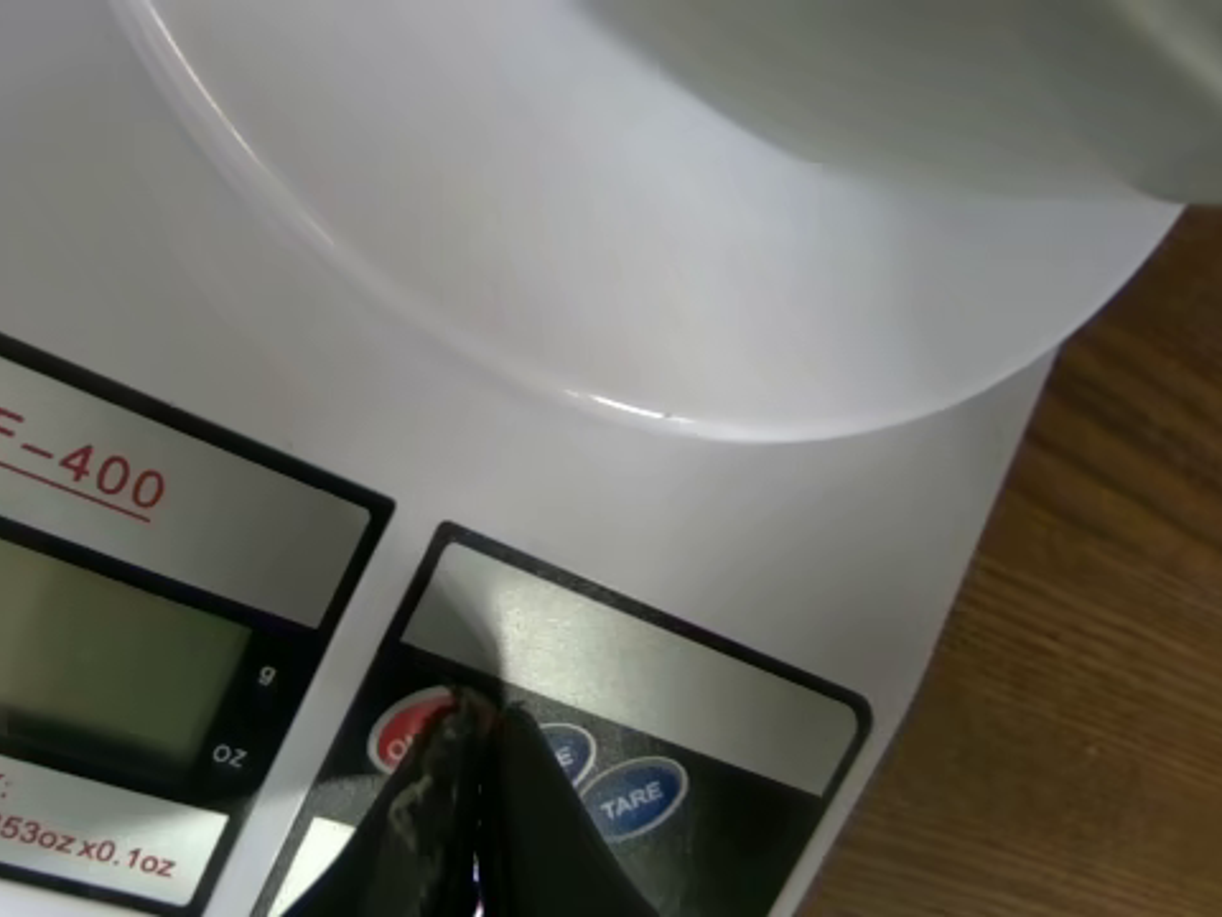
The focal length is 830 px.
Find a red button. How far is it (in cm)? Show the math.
Location: (398, 727)
Edges: (372, 760), (434, 689)
Apparent size = √((434 - 372)² + (760 - 689)²) = 94 px
Physical size ≈ 1.1 cm
Depth = focal length · physical size / apparent size = 830 · 1.1 / 94 = 9.7 cm
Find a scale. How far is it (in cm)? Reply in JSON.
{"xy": [126, 510], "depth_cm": 8.7}
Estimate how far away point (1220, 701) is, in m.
0.166
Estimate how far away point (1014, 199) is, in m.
0.094
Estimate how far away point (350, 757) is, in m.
0.098
